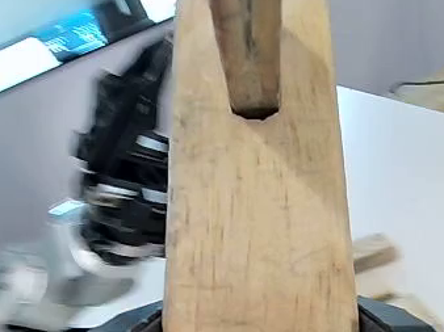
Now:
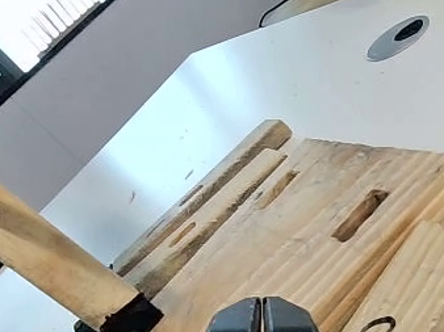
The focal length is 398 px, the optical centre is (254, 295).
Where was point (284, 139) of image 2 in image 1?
[389, 261]
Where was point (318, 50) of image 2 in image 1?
out of view
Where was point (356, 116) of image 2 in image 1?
out of view
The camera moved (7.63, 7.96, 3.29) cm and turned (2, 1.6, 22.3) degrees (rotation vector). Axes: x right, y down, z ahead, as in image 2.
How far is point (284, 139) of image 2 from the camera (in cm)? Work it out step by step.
In image 1: (389, 261)
Lens distortion: small
Without the rotation = (389, 261) rotated by (-2, -1.6, -22.3) degrees = (356, 229)
Shift in y = 229 - 139 = 90 px
Pixels from centre = 229 - 295 = -66 px
Depth = (focal length × move down - pixels from centre × move ahead) / shift = (398 × 7.96 - (-66) × 3.29) / 90 = (3168.08 - (-217.14)) / 90 = 3385.22 / 90 = 37.6 cm
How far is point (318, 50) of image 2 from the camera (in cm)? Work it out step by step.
In image 1: out of view, so can't triangulate
Depth ≈ 47.3 cm
